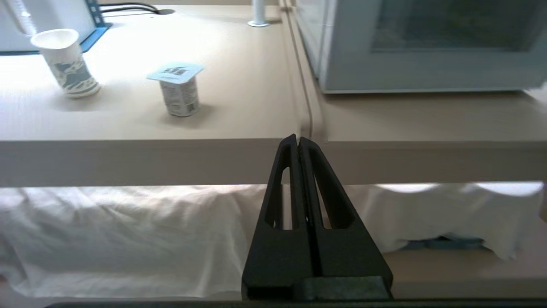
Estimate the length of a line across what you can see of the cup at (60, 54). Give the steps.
Actual size: about 10.6 cm
Edges: (51, 30), (78, 97)
Size in pixels = sqrt((78 - 51)^2 + (97 - 30)^2) = 72 px
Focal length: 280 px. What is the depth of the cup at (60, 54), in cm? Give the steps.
Distance = focal length * actual size / size in pixels = 280 * 10.6 / 72 = 41.2 cm
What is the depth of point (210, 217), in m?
0.673
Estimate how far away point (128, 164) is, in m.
0.404
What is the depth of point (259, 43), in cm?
64.0
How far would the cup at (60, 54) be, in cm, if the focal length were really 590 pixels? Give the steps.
Distance = focal length * actual size / size in pixels = 590 * 10.6 / 72 = 86.9 cm
